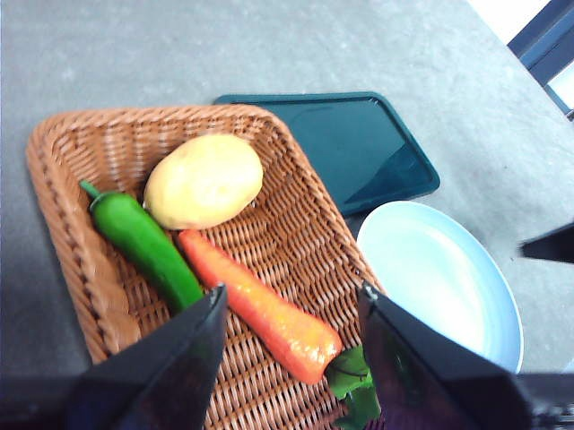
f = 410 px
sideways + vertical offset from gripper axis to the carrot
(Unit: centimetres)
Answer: Correction is 2.0 cm to the left and 8.3 cm down.
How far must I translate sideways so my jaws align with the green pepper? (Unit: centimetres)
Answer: Close to 9.8 cm to the left.
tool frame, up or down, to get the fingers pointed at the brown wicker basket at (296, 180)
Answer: For pointing at the brown wicker basket at (296, 180), the required vertical shift in the tool frame is down.
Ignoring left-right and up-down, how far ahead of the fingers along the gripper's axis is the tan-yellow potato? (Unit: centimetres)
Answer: Close to 15.5 cm.
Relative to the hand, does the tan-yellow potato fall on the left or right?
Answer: Left.
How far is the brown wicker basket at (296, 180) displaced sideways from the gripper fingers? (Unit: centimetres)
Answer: My estimate is 0.2 cm to the right.
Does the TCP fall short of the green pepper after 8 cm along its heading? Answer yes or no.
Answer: Yes.
